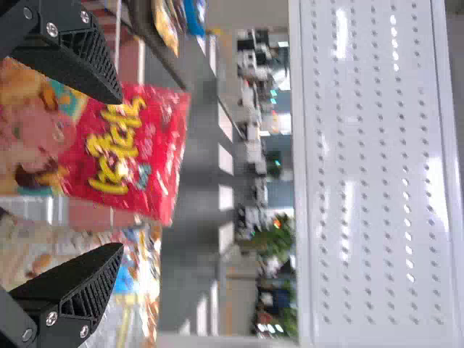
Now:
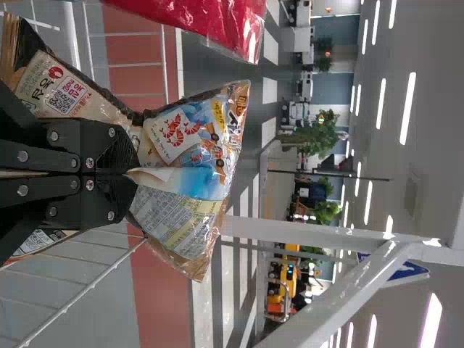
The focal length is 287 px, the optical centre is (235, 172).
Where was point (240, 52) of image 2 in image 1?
[159, 221]
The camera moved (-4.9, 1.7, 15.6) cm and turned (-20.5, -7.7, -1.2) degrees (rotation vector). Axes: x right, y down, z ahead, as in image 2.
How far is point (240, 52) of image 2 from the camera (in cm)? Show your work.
Same point in image 1: (159, 221)
Lens distortion: small
With the camera's turn undone = (159, 221) rotated by (20.5, 7.7, 1.2) degrees = (199, 116)
Parallax in y = 116 − 52 = 64 px
Pixels from centre = 116 − 172 = -56 px
Depth = (focal length × move down − pixels from centre × move ahead) / parallax = (287 × 1.7 − (-56) × 15.6) / 64 = (487.9 − (-873.6)) / 64 = 1361.5 / 64 = 21.3 cm
